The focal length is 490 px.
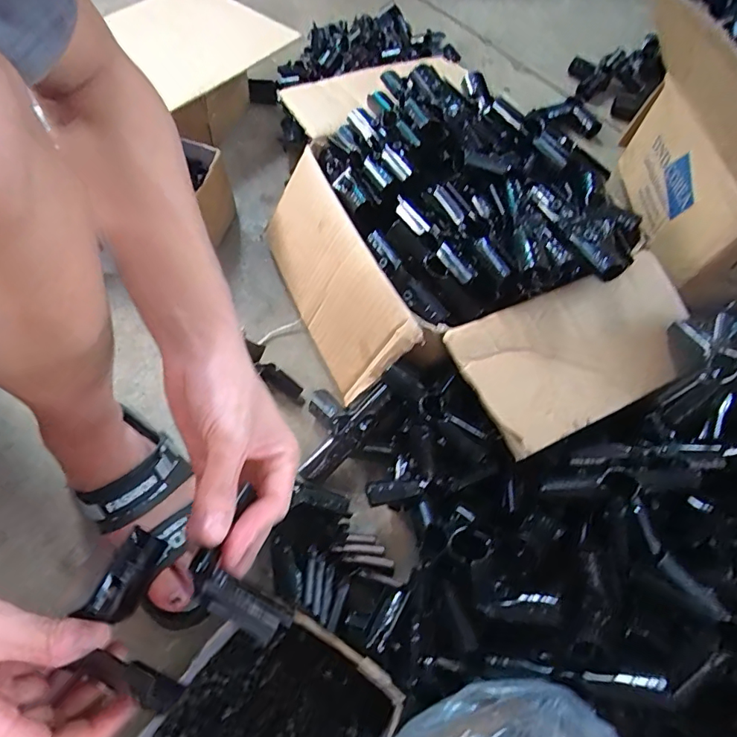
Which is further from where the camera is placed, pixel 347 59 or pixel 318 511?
pixel 347 59

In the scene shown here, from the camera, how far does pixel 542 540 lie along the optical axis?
1.387 feet

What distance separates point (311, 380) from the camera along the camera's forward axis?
1.905ft

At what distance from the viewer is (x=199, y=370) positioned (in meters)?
0.31

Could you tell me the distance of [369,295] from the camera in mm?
520

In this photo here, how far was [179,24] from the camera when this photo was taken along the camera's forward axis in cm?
84.7

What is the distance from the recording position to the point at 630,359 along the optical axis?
0.49 metres

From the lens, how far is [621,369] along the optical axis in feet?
1.59

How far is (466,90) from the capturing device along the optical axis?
0.63 metres

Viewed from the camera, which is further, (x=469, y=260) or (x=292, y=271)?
(x=292, y=271)

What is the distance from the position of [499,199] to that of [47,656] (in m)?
0.51

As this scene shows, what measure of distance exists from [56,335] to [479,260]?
356 millimetres

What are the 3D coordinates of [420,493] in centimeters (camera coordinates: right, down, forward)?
(4.9, 11.9, 46.3)

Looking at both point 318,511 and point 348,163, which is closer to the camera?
point 318,511

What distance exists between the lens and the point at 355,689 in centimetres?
39.4

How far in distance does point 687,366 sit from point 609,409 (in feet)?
0.34

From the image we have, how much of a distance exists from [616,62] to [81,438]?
951 mm

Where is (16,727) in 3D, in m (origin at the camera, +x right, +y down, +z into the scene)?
(-0.171, 0.174, 0.237)

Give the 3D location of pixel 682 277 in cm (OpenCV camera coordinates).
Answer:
(37.9, -11.0, 59.1)

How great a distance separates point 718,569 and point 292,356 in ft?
1.53

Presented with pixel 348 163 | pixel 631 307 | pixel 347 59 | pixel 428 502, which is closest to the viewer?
pixel 428 502

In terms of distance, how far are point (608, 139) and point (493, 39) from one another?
0.40m

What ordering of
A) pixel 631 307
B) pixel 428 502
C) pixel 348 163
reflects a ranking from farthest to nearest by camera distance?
pixel 348 163 → pixel 631 307 → pixel 428 502
